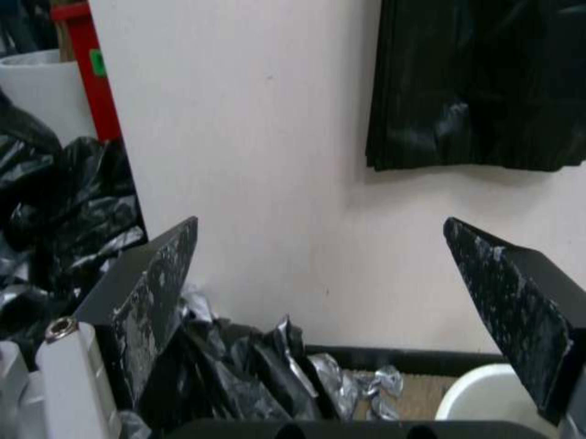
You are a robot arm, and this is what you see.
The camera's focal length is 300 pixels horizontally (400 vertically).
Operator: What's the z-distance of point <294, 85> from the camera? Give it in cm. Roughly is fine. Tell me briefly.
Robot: In camera coordinates, point <294, 85> has a depth of 47 cm.
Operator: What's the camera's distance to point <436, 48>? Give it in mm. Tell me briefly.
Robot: The distance between the lens and point <436, 48> is 393 mm.
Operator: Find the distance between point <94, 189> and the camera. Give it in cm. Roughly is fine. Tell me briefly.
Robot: Point <94, 189> is at a depth of 57 cm.
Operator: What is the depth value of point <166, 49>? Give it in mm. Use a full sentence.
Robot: In this image, the depth of point <166, 49> is roughly 464 mm.
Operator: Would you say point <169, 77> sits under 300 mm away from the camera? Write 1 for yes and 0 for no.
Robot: 0
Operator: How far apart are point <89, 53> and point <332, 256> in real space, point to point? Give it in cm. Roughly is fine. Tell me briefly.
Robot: Point <89, 53> and point <332, 256> sit about 60 cm from each other.
